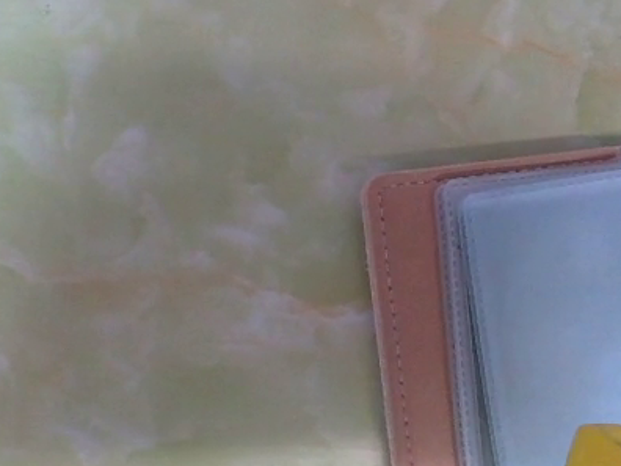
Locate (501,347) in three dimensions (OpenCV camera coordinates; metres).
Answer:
(0.041, 0.025, 0.138)

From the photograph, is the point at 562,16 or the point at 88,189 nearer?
the point at 88,189

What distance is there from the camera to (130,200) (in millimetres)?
130

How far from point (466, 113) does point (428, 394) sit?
0.064 m

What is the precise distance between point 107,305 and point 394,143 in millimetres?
73

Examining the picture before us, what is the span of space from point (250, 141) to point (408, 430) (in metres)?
0.074

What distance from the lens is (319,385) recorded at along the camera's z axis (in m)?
0.138

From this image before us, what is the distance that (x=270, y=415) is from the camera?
13.6 centimetres

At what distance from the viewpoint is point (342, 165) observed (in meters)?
0.139

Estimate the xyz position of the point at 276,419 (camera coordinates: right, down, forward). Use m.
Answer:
(-0.008, 0.041, 0.136)

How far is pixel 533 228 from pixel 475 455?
0.052 meters

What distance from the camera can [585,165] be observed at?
144mm

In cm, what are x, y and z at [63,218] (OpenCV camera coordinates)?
(-5.3, -0.3, 12.7)

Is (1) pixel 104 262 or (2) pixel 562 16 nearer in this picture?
(1) pixel 104 262

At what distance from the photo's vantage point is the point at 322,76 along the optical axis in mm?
138

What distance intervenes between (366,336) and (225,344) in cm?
3.1

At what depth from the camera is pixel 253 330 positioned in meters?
0.135

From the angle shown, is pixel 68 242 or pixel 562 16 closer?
pixel 68 242

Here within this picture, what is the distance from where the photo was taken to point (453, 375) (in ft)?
0.459

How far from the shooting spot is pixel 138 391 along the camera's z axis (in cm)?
13.0

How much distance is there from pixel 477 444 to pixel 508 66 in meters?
0.086
